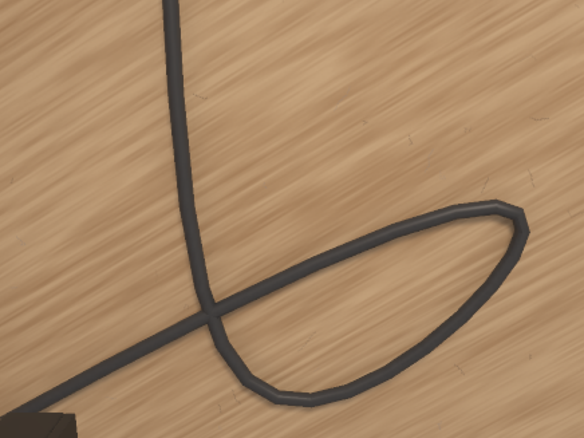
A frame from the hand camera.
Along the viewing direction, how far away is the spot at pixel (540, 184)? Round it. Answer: 22 centimeters
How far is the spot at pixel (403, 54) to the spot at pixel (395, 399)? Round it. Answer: 11 centimeters
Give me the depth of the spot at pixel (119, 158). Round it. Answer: 23 centimeters
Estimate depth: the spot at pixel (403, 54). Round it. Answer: 22 centimeters
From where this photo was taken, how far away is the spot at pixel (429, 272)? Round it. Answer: 23 centimeters
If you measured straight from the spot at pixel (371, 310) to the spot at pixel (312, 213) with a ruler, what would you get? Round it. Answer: 4 centimeters
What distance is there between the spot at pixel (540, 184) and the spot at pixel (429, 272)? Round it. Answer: 4 centimeters
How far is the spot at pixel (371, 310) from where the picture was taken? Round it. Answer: 23 centimeters
